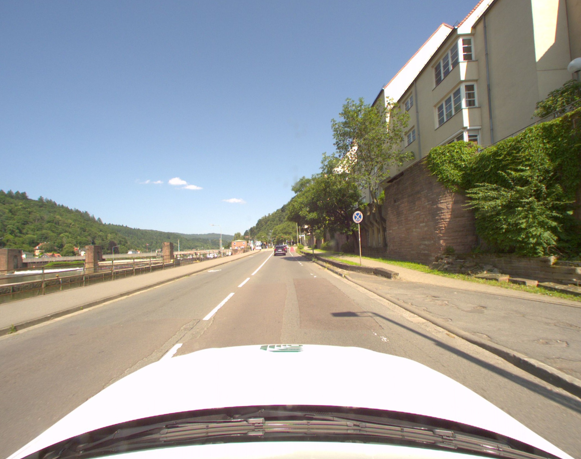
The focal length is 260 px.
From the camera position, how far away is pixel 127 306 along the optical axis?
754cm

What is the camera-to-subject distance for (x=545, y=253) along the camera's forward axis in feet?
26.5

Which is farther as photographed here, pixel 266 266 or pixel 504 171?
pixel 266 266

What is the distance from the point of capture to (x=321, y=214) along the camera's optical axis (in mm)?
24537

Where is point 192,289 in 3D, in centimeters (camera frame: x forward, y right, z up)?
(982, -377, -230)

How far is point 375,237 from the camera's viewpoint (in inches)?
948

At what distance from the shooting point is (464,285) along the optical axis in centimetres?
818

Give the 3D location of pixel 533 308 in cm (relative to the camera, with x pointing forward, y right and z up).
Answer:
(551, 492, -159)

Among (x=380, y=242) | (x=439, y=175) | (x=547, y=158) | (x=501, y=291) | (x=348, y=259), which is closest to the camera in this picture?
(x=501, y=291)

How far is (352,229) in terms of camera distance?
91.9 feet

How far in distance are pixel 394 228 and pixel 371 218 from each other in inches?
217

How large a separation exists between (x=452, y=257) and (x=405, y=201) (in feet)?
17.6

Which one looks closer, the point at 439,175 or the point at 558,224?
the point at 558,224

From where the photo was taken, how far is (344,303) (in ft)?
22.5

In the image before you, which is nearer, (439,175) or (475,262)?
(475,262)

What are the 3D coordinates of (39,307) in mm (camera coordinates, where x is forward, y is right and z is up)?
(7241, -7380, -2268)

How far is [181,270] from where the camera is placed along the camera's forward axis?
1861 cm

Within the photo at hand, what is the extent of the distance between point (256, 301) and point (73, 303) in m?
5.95

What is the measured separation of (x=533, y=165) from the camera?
346 inches

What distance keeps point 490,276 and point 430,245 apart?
4.96 m

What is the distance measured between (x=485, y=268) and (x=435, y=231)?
3.76 m

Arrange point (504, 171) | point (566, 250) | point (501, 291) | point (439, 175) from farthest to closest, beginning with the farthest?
point (439, 175) > point (504, 171) > point (566, 250) > point (501, 291)

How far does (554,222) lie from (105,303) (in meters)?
14.1
